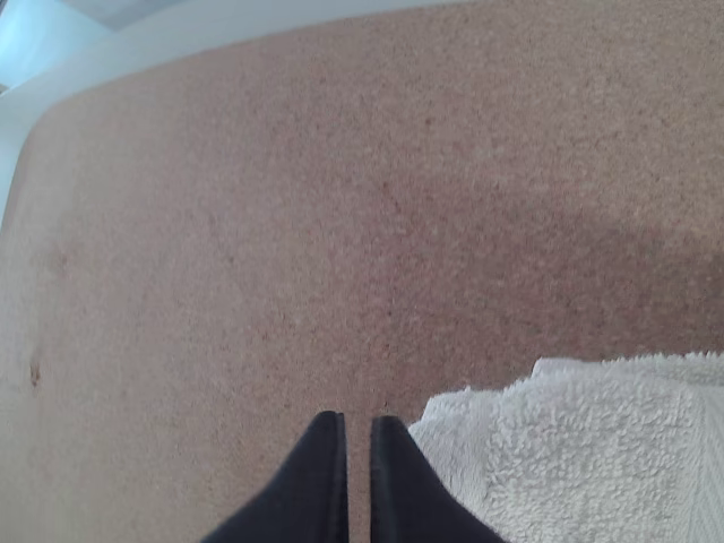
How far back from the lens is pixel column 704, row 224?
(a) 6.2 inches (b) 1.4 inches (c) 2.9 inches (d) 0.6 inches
a
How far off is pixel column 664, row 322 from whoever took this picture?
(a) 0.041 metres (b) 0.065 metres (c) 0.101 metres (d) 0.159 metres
d
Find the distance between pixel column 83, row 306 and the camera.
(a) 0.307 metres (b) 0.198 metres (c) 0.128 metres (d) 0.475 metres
a
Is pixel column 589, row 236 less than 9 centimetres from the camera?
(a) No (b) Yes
a
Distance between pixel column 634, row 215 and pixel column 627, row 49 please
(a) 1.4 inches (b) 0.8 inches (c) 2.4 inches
c
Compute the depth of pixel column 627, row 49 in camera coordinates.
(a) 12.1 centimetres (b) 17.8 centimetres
b
